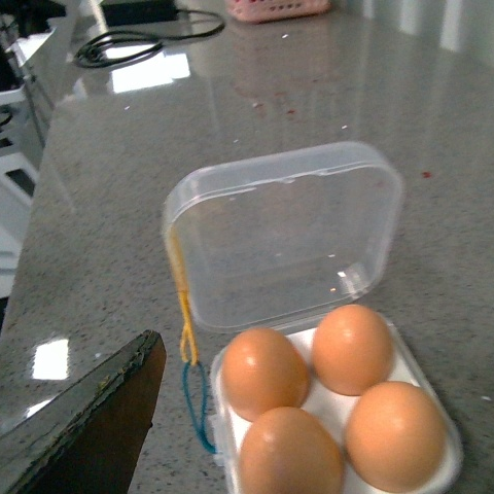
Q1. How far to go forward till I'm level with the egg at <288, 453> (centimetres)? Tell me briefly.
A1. 2.0 cm in the pointing direction.

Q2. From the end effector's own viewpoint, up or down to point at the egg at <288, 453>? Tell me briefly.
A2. Direction: down.

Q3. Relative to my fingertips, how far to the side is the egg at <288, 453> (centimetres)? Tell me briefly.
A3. It comes to 0.9 cm left.

